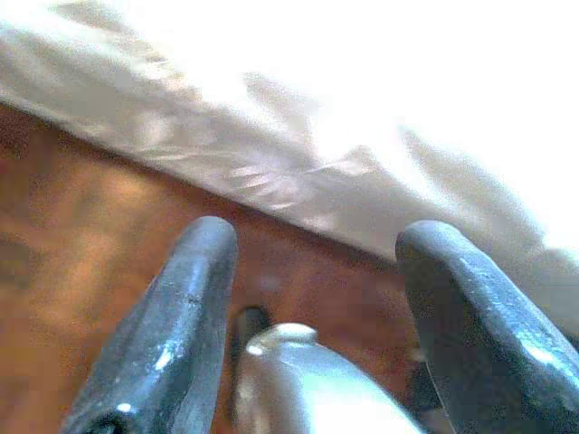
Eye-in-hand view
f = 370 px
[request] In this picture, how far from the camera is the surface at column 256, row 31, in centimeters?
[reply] 24.8 cm
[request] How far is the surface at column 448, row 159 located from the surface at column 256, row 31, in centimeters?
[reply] 16.1 cm
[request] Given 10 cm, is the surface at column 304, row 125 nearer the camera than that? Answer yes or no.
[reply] no
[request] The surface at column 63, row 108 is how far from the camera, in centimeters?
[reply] 36.1 cm
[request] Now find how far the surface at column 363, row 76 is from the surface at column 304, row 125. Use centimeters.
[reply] 5.2 cm
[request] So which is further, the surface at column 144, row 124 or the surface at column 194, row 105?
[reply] the surface at column 144, row 124
